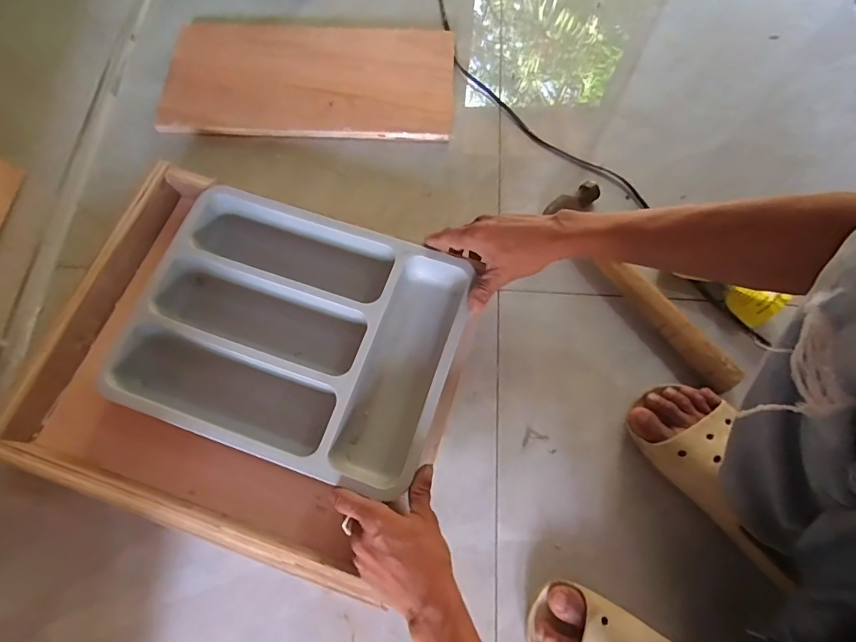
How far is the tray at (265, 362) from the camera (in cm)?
54.0
